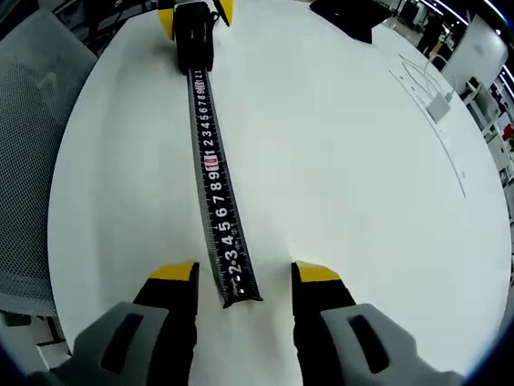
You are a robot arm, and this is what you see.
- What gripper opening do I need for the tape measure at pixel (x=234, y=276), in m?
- 0.026 m
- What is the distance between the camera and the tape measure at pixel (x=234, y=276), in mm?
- 111 mm
